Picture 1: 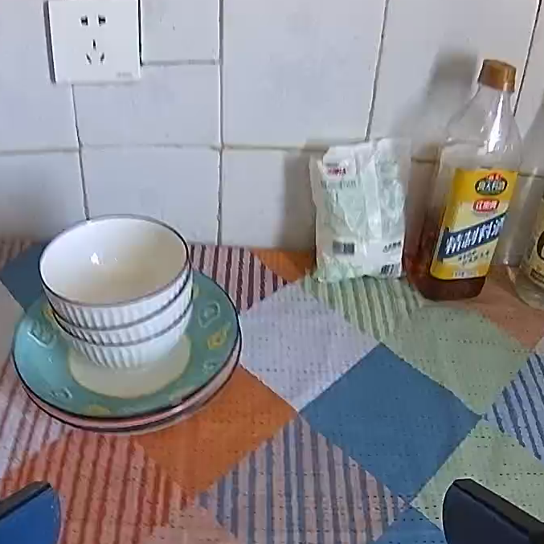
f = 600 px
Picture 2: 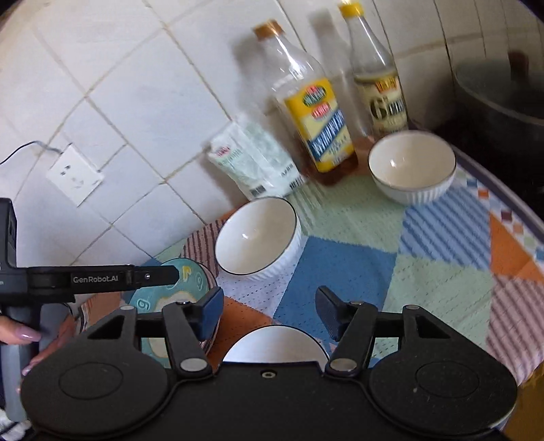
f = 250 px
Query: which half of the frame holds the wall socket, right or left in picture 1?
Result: left
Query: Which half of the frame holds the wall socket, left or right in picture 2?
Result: left
